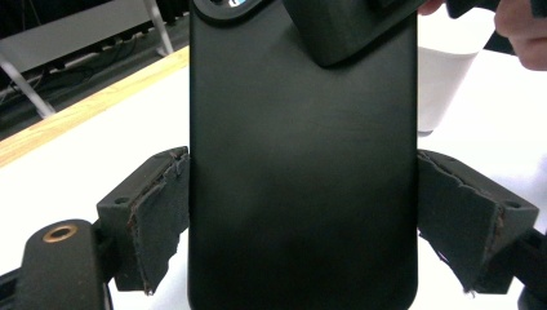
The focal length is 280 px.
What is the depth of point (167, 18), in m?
2.110
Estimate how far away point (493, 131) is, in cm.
29.0
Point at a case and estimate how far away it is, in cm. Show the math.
Location: (303, 160)
Endpoints: (190, 154), (416, 155)
Apparent span = sqrt((416 - 190)^2 + (155 - 154)^2) = 226 px
Real span ≈ 7.0 cm
Distance = focal length * real span / apparent span = 280 * 7.0 / 226 = 8.7 cm
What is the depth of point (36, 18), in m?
1.357
